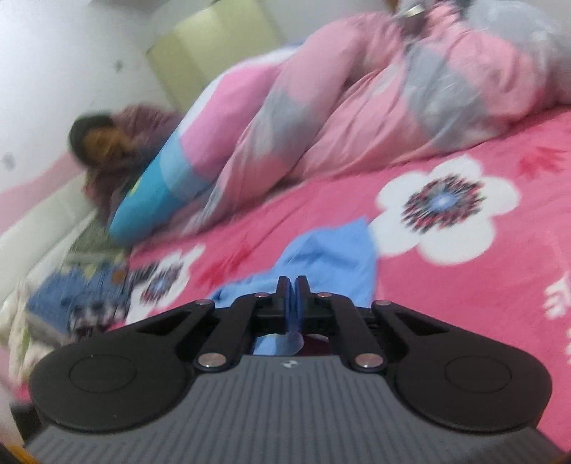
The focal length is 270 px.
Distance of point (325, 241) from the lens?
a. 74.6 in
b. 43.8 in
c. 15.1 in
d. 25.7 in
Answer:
c
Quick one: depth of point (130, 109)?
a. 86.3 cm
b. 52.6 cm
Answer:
a
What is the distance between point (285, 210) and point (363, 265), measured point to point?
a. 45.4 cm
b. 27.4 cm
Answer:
b
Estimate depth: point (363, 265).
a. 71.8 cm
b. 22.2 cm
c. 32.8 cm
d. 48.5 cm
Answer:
c
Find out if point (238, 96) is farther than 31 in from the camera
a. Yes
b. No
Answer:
b
